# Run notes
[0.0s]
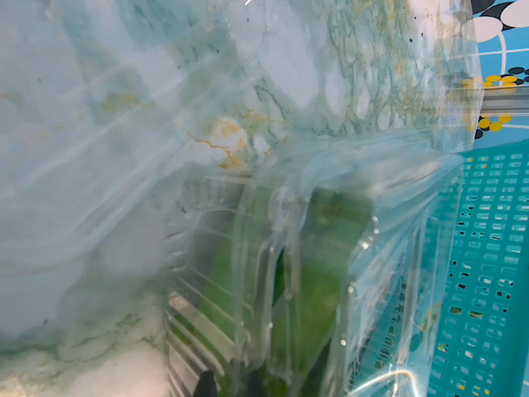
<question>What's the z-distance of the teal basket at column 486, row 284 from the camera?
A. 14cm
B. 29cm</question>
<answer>B. 29cm</answer>
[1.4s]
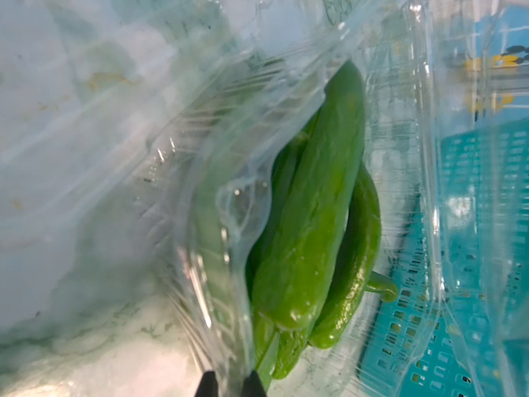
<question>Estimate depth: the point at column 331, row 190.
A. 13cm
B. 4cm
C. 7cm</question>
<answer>A. 13cm</answer>
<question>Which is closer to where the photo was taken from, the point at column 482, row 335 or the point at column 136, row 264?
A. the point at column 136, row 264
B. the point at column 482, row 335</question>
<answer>A. the point at column 136, row 264</answer>
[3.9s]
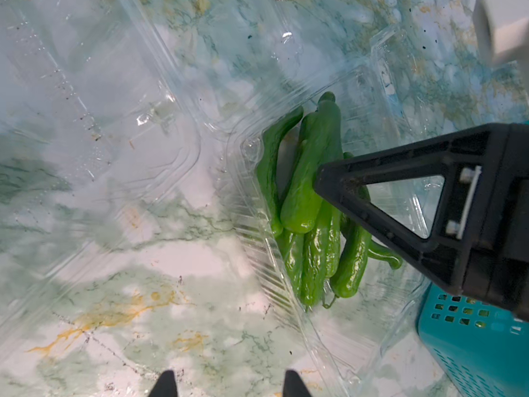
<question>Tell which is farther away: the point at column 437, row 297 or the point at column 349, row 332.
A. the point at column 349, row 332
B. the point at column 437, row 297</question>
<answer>B. the point at column 437, row 297</answer>
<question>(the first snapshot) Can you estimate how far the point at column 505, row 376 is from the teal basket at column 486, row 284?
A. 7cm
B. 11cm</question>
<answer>A. 7cm</answer>
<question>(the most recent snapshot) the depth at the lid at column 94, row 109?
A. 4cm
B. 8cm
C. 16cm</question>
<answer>C. 16cm</answer>
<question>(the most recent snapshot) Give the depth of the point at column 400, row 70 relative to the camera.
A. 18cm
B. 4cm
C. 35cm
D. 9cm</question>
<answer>C. 35cm</answer>
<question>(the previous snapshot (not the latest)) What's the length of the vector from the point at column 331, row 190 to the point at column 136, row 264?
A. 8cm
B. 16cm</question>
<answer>A. 8cm</answer>
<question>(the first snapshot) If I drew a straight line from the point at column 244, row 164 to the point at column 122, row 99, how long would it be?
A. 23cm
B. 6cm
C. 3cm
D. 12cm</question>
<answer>B. 6cm</answer>
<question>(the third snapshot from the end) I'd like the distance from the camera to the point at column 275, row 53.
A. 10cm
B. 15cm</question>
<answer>B. 15cm</answer>
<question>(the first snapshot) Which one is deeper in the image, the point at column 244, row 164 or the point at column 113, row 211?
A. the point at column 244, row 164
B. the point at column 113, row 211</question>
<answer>A. the point at column 244, row 164</answer>
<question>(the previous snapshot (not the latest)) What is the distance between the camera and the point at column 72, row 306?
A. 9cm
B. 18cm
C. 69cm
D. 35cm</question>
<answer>A. 9cm</answer>
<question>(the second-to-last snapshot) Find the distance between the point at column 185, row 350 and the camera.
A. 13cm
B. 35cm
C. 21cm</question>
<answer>A. 13cm</answer>
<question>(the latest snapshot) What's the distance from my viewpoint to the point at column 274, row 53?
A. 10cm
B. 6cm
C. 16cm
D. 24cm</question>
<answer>D. 24cm</answer>
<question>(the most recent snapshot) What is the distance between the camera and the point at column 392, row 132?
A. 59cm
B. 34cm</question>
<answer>B. 34cm</answer>
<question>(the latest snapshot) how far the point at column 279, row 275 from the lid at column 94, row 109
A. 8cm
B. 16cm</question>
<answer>B. 16cm</answer>
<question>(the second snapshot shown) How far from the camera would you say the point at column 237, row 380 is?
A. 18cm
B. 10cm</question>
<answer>B. 10cm</answer>
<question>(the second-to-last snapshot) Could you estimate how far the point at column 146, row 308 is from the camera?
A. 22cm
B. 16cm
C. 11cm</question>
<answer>C. 11cm</answer>
